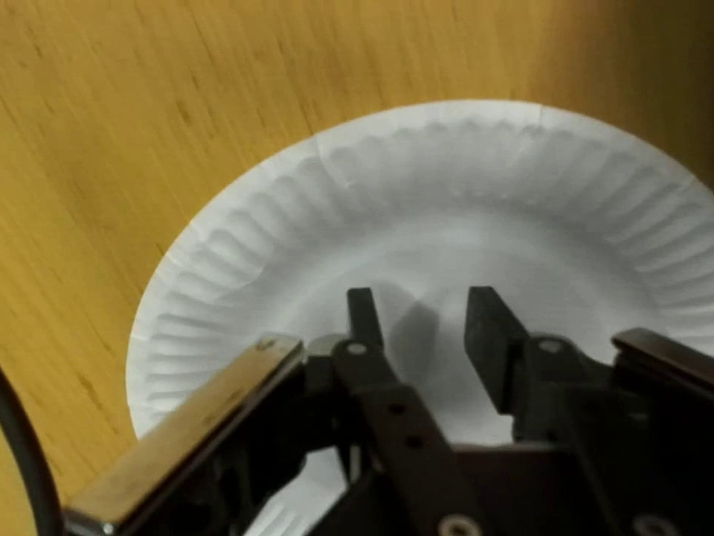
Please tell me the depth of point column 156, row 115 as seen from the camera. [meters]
0.164 m
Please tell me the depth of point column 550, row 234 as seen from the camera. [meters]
0.181 m
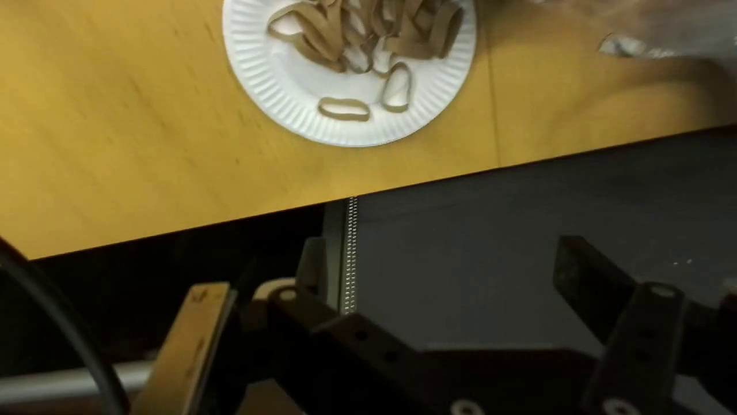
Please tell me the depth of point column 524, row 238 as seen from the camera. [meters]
0.485 m
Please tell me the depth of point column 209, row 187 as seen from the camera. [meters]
0.533 m
